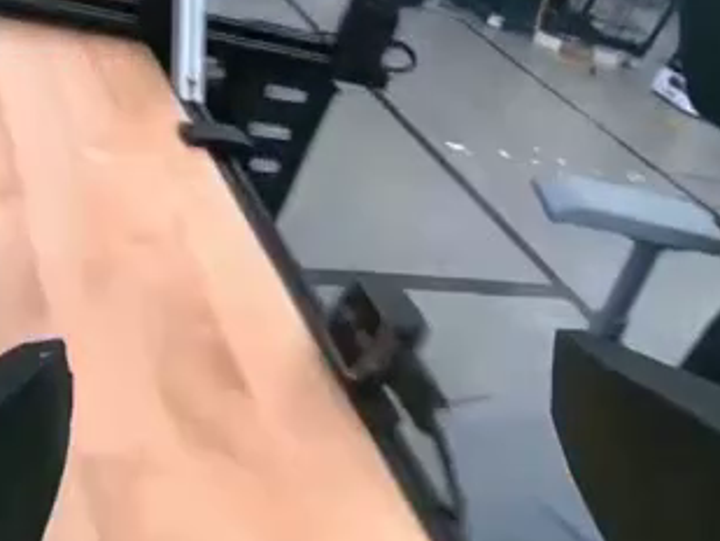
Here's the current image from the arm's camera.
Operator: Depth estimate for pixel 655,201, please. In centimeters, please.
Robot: Roughly 100.3 centimetres.
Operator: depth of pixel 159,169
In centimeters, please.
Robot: 53.0 centimetres from the camera.
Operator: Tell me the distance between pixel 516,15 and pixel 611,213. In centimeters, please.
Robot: Best guess: 526.8 centimetres.
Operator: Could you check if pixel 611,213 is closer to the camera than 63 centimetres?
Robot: No.
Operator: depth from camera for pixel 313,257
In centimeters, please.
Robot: Approximately 217.6 centimetres.
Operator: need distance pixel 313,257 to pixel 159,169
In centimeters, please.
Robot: I'd say 164.7 centimetres.
